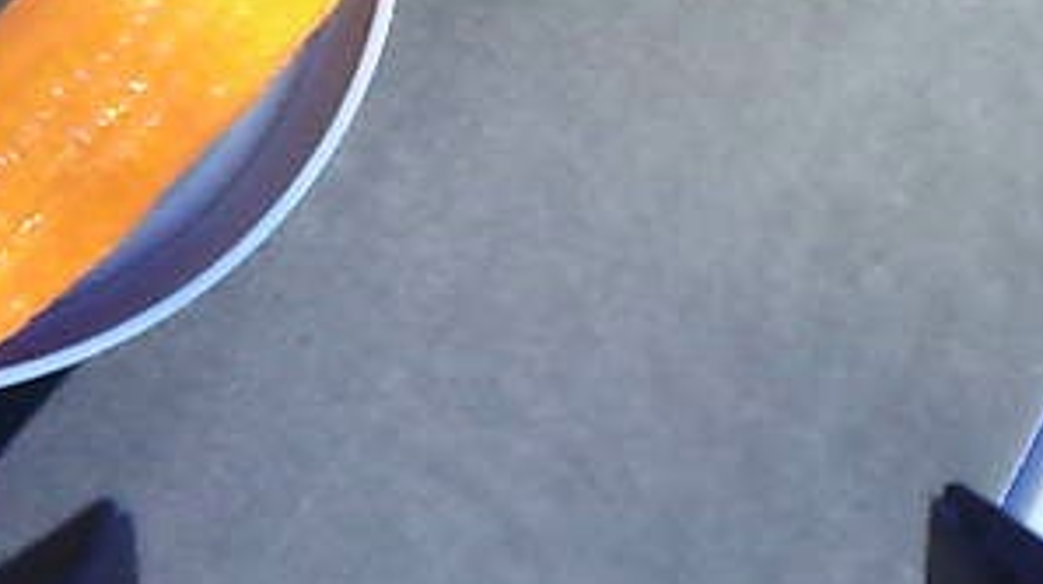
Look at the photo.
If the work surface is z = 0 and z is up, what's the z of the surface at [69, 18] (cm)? 5.6 cm.
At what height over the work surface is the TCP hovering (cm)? 23.3 cm.
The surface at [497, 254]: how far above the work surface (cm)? 0.0 cm.
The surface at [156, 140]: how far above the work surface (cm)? 5.5 cm.
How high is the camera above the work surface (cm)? 35.2 cm.
